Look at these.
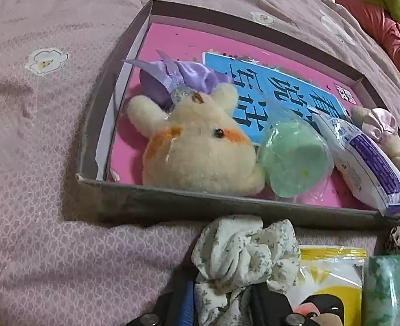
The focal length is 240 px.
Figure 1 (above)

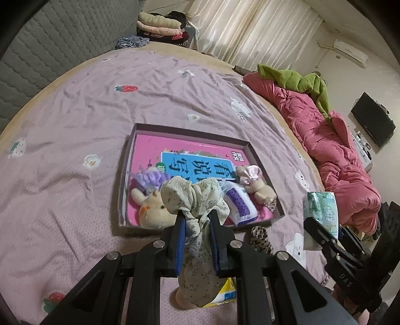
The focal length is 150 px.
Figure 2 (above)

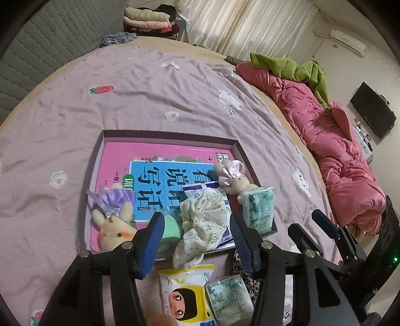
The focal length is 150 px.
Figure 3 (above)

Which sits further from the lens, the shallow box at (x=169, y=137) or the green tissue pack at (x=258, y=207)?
shallow box

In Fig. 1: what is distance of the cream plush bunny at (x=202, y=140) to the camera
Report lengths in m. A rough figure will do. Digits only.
0.11

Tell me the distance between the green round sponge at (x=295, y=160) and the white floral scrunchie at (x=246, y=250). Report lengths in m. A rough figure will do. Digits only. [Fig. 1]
0.05

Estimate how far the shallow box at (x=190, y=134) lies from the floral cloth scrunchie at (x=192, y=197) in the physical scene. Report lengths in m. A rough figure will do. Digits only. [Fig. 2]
0.27

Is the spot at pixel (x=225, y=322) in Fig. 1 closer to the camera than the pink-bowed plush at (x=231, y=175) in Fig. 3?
yes

